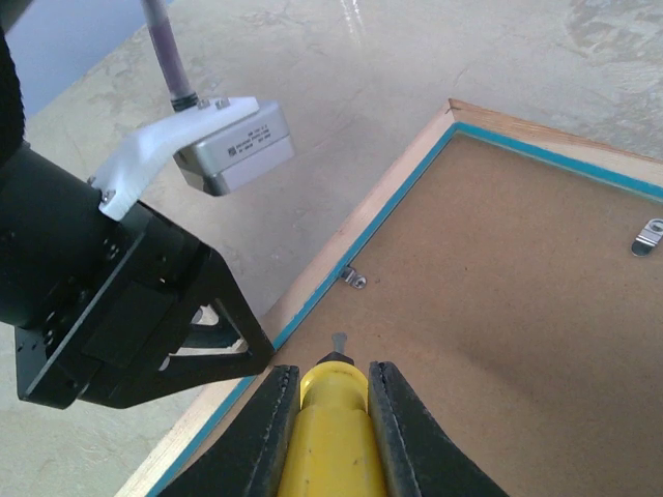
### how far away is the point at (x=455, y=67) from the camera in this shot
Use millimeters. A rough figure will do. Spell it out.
Two hundred ninety-four millimetres

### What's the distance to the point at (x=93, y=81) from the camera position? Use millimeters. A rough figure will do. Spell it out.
Four hundred seventy-nine millimetres

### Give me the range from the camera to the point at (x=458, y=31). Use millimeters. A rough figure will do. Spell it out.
Three hundred thirteen millimetres

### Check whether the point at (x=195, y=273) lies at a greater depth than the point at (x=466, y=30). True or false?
False

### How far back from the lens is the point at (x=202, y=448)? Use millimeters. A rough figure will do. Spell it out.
Two hundred eight millimetres

